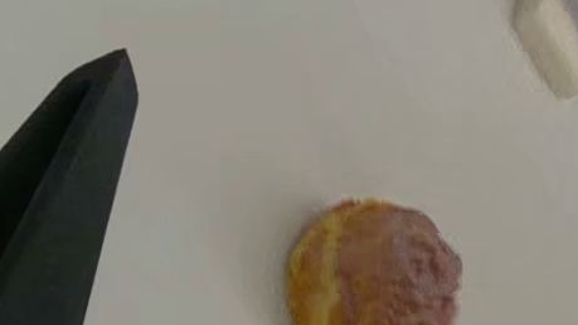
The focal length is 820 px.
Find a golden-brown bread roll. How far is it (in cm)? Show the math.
Location: (373, 263)
Endpoints: (289, 278), (454, 299)
Span in the image = √((454 - 289)² + (299 - 278)²) = 166 px
Real span ≈ 6.9 cm
Distance from the camera = focal length × real span / span in the image = 820 × 6.9 / 166 = 34.1 cm
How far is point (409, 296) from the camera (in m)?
0.33
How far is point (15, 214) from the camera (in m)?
0.09
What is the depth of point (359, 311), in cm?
32.2
